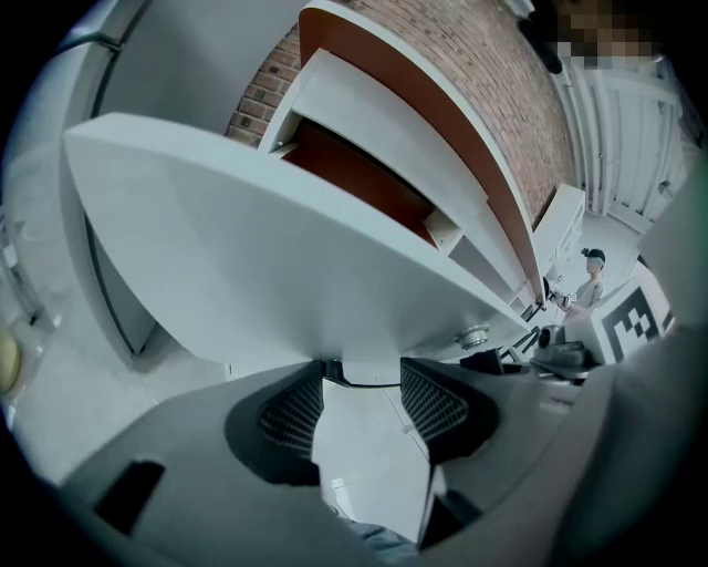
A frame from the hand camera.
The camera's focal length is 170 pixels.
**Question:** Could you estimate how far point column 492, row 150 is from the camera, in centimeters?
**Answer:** Approximately 12.7cm

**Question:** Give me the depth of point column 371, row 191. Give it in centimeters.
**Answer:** Approximately 26.9cm

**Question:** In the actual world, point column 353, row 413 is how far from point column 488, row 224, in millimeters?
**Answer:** Approximately 715mm

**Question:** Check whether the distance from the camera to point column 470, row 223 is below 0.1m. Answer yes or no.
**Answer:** No

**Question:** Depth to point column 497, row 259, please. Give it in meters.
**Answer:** Approximately 0.356m

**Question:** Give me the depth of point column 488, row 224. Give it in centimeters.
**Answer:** Approximately 28.0cm

